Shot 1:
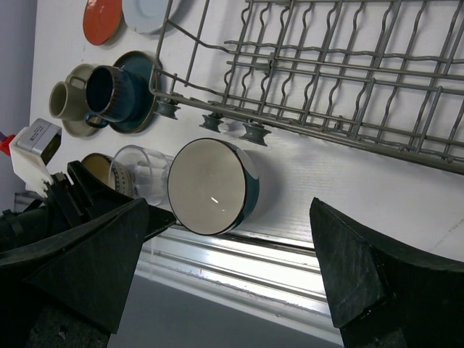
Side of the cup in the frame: left.
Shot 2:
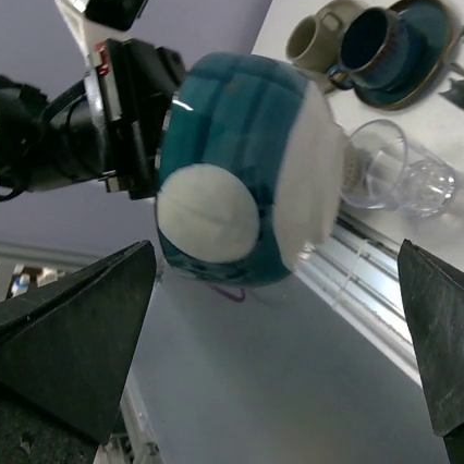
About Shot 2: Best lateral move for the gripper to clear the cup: left.
